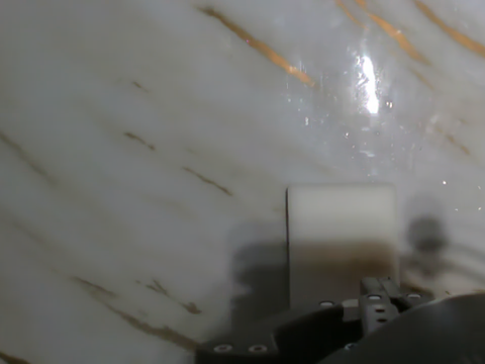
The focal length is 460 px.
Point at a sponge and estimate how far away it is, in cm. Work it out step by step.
Location: (343, 216)
Edge pixels: (288, 245), (397, 242)
Apparent span = √((397 − 288)² + (245 − 242)²) = 109 px
Real span ≈ 6.7 cm
Distance = focal length × real span ÷ apparent span = 460 × 6.7 ÷ 109 = 28.3 cm
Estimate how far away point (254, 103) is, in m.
0.306
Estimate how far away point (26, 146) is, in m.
0.310
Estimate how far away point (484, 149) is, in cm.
30.4
